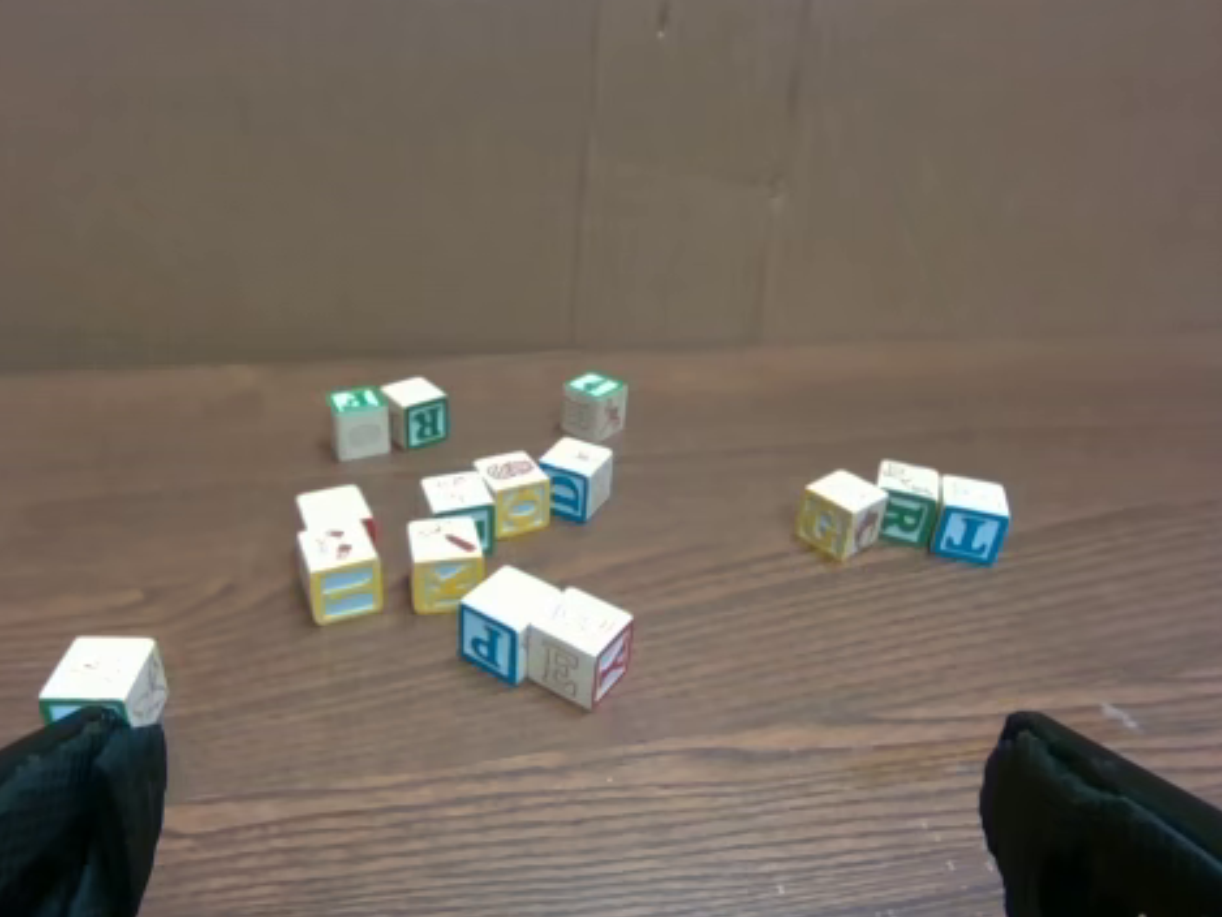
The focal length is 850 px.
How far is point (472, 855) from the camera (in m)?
0.27
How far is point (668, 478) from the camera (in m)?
0.48
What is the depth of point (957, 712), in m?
0.34
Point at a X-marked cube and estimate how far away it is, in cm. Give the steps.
Position in the image: (514, 600)
Edges: (479, 666), (525, 575)
Size in pixels = sqrt((525 - 479)**2 + (666 - 575)**2) = 102 px
Physical size ~ 4.1 cm
Depth = focal length * physical size / size in pixels = 850 * 4.1 / 102 = 34.2 cm
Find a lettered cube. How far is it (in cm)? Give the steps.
Position in the image: (970, 532)
Edges: (964, 562), (979, 479)
Size in pixels = sqrt((979 - 964)**2 + (562 - 479)**2) = 84 px
Physical size ~ 4.2 cm
Depth = focal length * physical size / size in pixels = 850 * 4.2 / 84 = 42.5 cm
